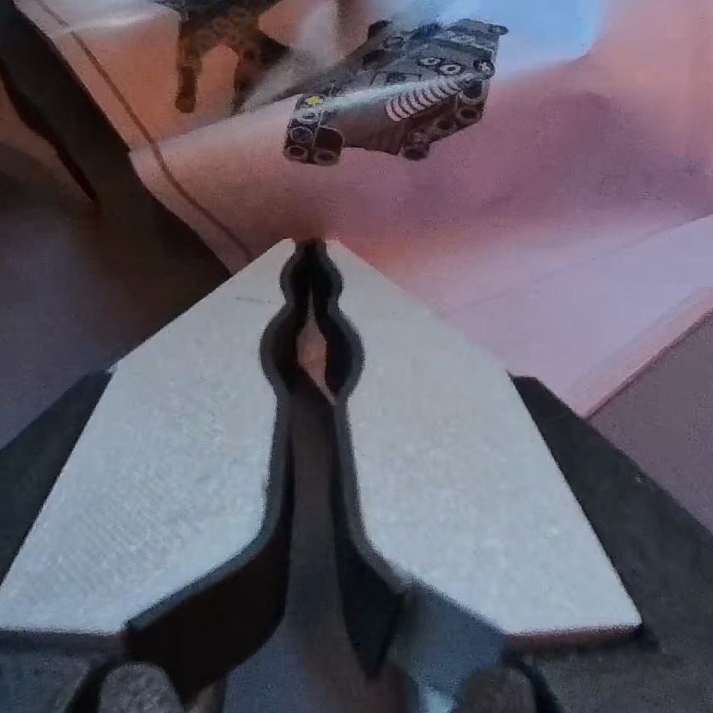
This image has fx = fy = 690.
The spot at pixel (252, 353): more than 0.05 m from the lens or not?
yes
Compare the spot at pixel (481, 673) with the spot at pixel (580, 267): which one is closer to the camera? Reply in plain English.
I'd say the spot at pixel (481, 673).
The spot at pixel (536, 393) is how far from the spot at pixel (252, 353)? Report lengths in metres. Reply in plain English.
Roughly 0.040 m.
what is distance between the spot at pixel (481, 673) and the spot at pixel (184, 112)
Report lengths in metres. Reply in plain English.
0.137 m or so.
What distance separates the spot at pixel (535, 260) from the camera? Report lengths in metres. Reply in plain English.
The depth is 0.149 m.
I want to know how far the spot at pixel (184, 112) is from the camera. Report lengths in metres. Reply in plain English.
0.157 m or so.
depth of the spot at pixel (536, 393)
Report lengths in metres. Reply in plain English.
Around 0.096 m.
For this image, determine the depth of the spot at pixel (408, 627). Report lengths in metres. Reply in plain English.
Around 0.073 m.
